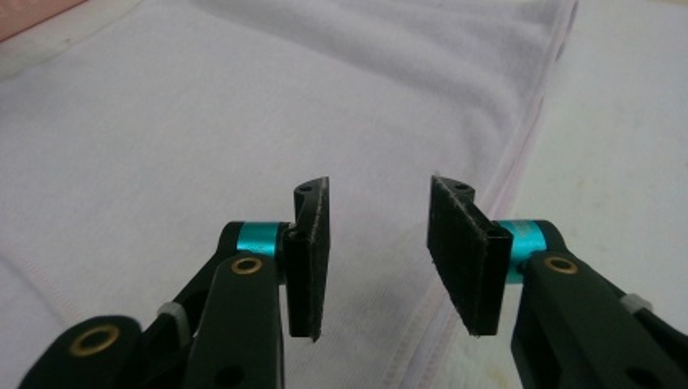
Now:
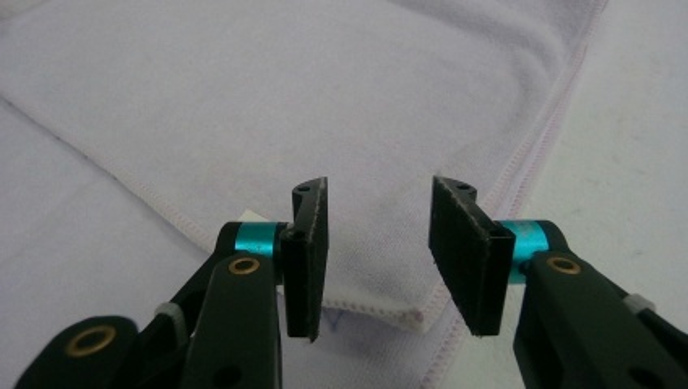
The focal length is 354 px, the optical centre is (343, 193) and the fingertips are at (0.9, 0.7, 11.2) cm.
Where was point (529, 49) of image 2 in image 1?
[481, 108]
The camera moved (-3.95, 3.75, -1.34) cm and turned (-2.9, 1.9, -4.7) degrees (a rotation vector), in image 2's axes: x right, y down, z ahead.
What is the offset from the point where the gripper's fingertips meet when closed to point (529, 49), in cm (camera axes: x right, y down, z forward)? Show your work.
In image 1: (481, 108)
Lens distortion: small
With the camera's turn undone = (481, 108) rotated by (2.9, -1.9, 4.7) degrees = (476, 101)
Disparity in x = 476 − 529 = -53 px
Pixels from centre = 476 − 343 = 133 px
Depth = (focal length × move right − pixels from centre × move ahead) ÷ disparity = (354 × (-3.95) − 133 × (-1.34)) ÷ (-53) = (-1398.3 − (-178.22)) ÷ (-53) = -1220.08 ÷ (-53) = 23.0 cm
Right of the camera ≈ 12.2 cm
Down from the camera ≈ -9.5 cm
From the fingertips = (right, down, depth) − fingertips = (12.2, -9.5, 23.0) − (0.9, 0.7, 11.2) = (11.3, -10.2, 11.8) cm
If I closed now, would that point be between the fingertips? no
